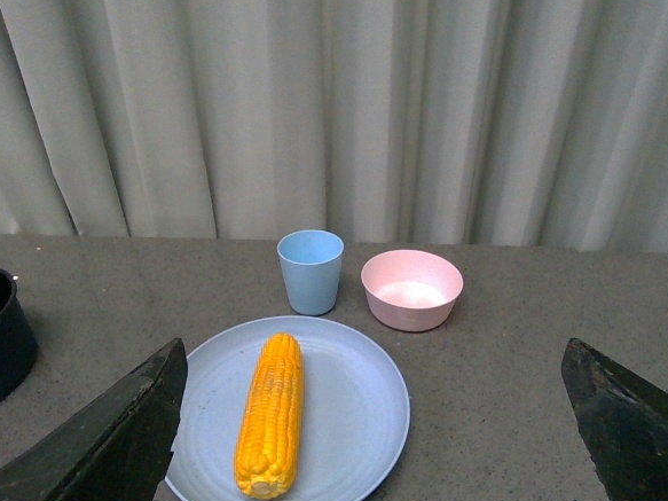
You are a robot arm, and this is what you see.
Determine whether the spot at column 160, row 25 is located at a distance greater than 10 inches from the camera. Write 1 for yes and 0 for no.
1

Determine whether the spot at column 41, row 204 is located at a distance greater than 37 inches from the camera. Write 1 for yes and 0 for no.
0

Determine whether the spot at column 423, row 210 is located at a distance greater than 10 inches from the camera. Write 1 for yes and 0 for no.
1

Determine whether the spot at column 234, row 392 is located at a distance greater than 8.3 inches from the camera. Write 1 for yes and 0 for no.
1

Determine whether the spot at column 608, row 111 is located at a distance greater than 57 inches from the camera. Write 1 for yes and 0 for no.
0

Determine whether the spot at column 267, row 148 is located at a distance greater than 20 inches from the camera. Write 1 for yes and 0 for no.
1

